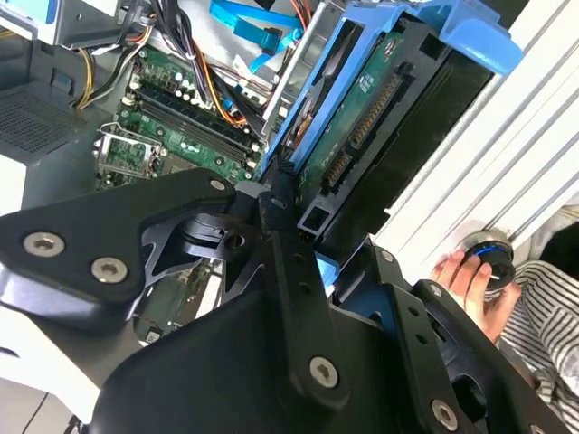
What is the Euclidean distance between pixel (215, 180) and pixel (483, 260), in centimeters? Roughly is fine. 44 centimeters
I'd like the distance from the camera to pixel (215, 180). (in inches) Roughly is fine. 5 inches
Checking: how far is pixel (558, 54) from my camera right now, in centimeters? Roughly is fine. 37 centimeters
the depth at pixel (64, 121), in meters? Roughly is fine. 0.36 meters
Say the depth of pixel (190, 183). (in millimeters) 107 millimeters
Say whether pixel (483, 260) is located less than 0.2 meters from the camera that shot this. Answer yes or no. no
